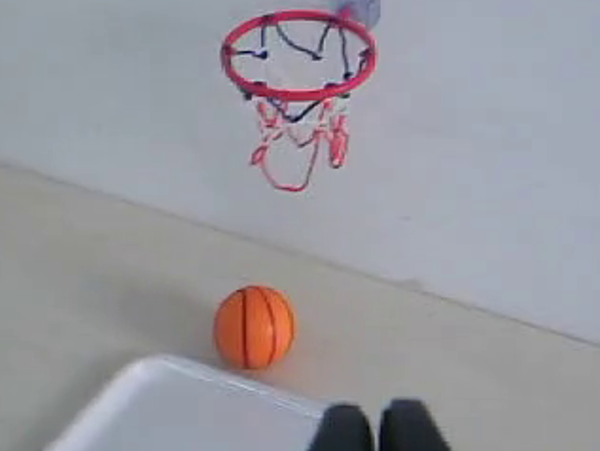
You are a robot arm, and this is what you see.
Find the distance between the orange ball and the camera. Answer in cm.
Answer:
65.9 cm
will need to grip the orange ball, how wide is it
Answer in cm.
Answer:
5.6 cm
